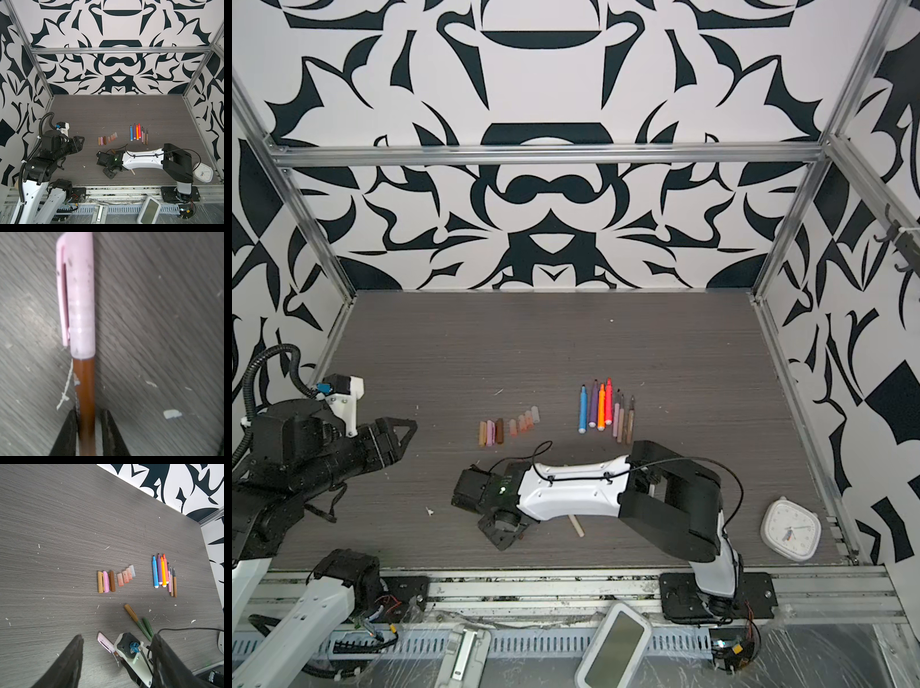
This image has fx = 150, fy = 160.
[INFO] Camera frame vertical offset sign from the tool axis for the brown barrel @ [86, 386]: Up
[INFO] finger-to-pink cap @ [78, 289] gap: 7 cm
